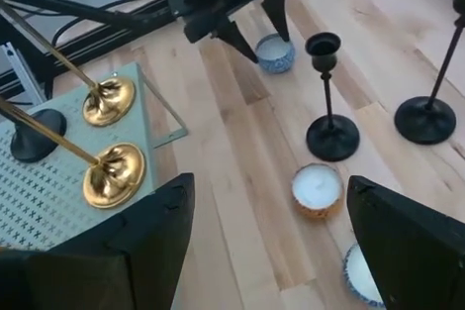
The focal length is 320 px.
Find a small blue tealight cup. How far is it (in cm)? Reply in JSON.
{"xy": [275, 51], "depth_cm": 49.1}
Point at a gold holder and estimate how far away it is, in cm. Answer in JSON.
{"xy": [108, 102], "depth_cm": 34.7}
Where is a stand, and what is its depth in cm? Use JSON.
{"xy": [332, 137], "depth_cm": 41.1}
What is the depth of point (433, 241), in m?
0.064
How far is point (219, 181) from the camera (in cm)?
44.3
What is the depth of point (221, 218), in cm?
41.4
